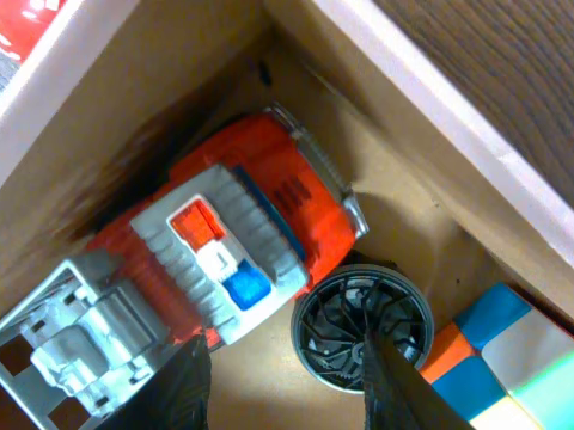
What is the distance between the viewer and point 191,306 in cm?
9.5

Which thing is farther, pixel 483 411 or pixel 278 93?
pixel 278 93

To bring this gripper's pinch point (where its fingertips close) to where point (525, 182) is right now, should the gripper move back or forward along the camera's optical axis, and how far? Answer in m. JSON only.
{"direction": "back", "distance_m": 0.035}

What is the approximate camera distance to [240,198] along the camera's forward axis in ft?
0.306

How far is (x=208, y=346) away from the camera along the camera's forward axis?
0.098 metres

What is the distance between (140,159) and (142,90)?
39 mm

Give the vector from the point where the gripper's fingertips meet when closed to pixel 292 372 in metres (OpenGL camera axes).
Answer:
(0.005, -0.037, -0.081)

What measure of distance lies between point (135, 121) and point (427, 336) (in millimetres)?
119

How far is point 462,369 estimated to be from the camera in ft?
0.452

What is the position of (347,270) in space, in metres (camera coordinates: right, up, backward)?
(0.022, -0.020, -0.140)

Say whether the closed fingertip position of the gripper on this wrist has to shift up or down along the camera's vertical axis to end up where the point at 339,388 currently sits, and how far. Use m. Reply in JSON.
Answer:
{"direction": "down", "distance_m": 0.031}

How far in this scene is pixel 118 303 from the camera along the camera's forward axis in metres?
0.088

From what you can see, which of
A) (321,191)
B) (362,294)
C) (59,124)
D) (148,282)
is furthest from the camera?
(362,294)

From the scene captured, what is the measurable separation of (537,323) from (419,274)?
44 millimetres

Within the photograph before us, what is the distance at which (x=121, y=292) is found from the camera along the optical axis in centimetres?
8.9

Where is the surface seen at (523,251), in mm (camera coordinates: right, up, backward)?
(53, -8, -89)

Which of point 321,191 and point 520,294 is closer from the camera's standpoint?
point 321,191

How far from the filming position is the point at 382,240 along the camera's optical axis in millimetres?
160

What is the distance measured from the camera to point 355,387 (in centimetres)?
14.5

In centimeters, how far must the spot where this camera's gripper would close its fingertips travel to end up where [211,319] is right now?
1.8

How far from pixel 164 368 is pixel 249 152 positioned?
62 mm

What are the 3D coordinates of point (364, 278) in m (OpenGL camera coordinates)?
(0.027, -0.023, -0.140)

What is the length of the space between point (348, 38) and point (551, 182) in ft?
0.434

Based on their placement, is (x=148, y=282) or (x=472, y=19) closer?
(x=148, y=282)

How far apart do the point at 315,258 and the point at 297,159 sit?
0.097 feet

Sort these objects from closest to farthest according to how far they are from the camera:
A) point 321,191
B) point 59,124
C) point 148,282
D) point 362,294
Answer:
point 59,124 → point 148,282 → point 321,191 → point 362,294

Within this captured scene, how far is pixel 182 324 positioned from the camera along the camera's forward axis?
0.315 feet
